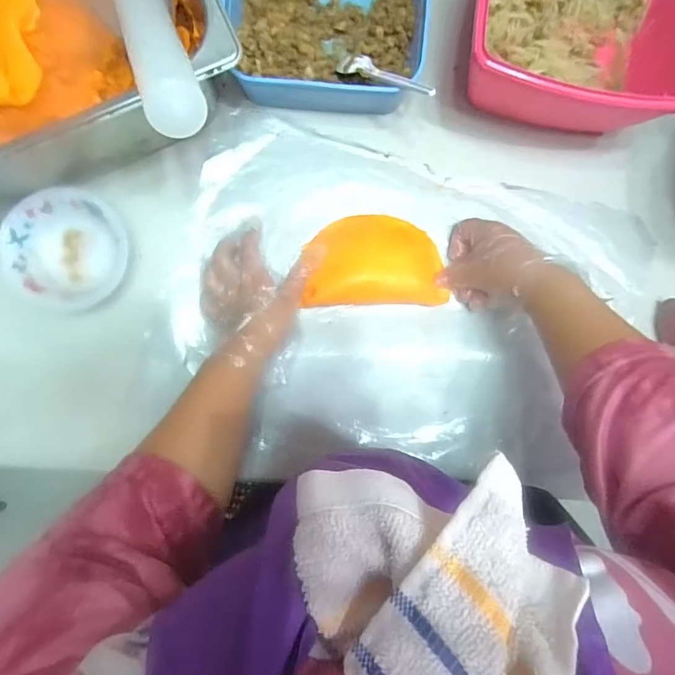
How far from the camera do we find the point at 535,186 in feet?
1.655

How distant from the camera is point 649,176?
19.77 inches

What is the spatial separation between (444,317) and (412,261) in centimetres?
7.0

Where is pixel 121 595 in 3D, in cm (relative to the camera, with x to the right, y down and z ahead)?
(-11.7, 13.9, 24.7)

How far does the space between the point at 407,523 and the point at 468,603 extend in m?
0.033

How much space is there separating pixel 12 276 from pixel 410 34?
477 mm

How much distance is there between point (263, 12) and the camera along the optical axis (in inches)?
18.36

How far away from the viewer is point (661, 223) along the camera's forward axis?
493 millimetres

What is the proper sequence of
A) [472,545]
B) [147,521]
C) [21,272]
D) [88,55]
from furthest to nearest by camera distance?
1. [21,272]
2. [88,55]
3. [147,521]
4. [472,545]

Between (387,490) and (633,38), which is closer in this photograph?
(387,490)

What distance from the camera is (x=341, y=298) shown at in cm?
47.4

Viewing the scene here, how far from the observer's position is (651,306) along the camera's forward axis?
499mm

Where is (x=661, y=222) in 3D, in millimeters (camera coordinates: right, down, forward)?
(351, -125, 494)

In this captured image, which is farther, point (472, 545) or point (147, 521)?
point (147, 521)

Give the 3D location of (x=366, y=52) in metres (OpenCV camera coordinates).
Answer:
(0.030, -0.300, 0.479)

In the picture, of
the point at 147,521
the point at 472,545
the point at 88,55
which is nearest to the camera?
the point at 472,545

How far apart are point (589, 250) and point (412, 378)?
0.238 m

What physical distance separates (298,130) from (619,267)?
1.245ft

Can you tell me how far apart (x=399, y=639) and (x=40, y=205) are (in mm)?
499

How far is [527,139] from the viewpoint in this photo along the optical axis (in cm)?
50.8

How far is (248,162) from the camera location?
1.598 ft

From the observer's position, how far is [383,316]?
0.491m

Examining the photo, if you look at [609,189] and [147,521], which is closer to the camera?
[147,521]
